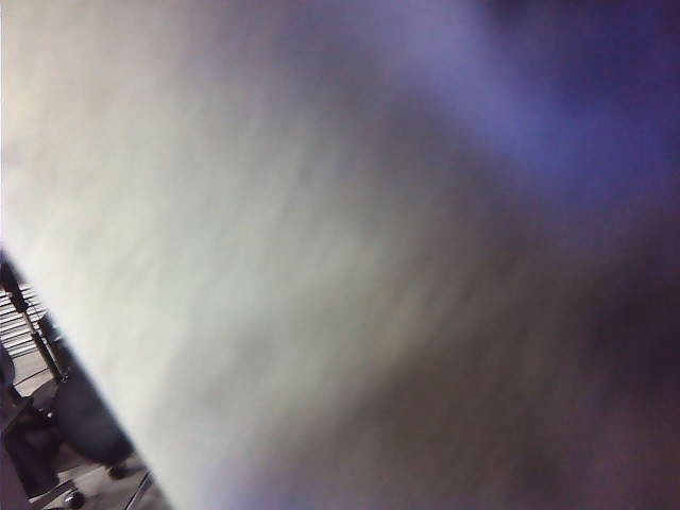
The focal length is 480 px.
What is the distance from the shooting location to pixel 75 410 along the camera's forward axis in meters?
1.471

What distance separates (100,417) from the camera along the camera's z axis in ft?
4.681

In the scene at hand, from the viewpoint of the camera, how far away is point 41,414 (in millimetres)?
1527

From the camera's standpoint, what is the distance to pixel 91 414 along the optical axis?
1.441m

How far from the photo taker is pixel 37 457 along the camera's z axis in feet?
4.793

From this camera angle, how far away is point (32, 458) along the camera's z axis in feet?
4.725
